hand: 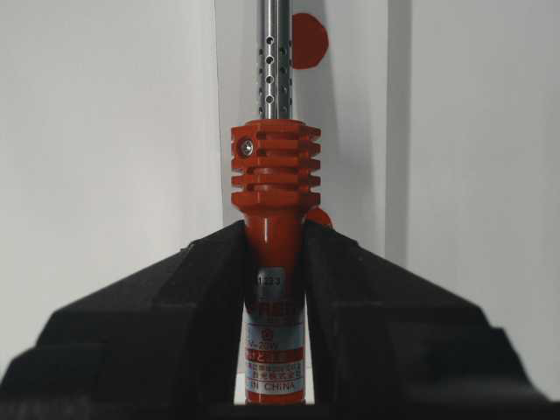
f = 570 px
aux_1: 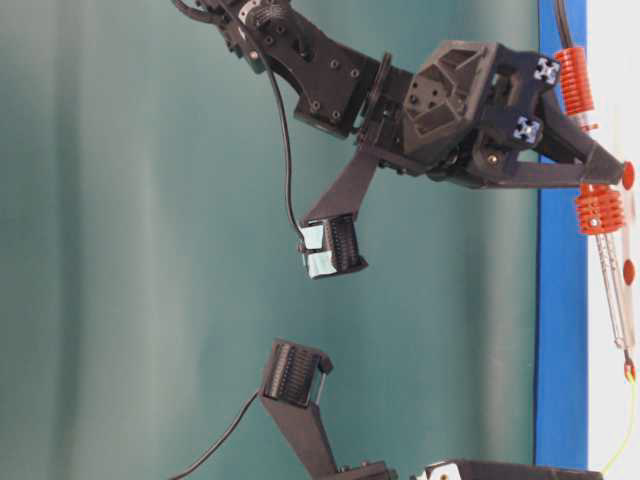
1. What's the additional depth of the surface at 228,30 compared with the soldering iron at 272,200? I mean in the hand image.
44 millimetres.
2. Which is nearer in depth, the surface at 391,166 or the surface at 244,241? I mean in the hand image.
The surface at 244,241.
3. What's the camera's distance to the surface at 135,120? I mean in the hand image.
206 millimetres.
